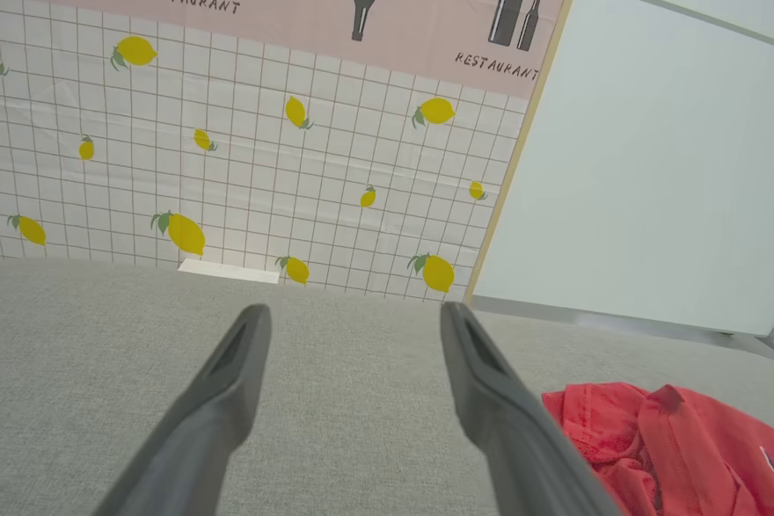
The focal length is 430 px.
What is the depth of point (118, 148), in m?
0.87
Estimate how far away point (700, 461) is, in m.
0.23
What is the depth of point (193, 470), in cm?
6.7
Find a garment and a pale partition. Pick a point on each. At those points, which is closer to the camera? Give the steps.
Garment: pixel (699, 488), depth ≈ 22.0 cm
Pale partition: pixel (682, 163), depth ≈ 107.5 cm
Comparison: 22.0 < 107.5
Answer: garment
